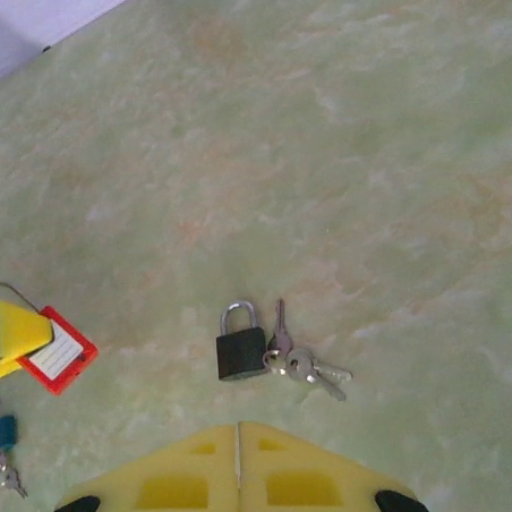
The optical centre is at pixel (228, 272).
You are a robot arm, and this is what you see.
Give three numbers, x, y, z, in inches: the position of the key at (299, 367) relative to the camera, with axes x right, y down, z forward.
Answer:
1.7, 2.2, 10.3
